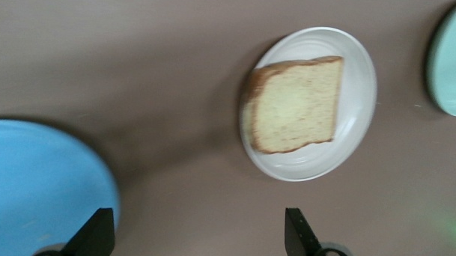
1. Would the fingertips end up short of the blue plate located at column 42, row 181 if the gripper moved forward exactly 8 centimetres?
Yep.
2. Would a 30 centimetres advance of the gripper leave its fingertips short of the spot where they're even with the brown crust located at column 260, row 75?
Nope.
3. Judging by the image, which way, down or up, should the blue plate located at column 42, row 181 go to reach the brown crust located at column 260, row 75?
Up.
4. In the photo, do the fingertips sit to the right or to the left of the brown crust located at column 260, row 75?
Left.
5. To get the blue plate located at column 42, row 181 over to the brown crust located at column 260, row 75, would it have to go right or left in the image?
Right.
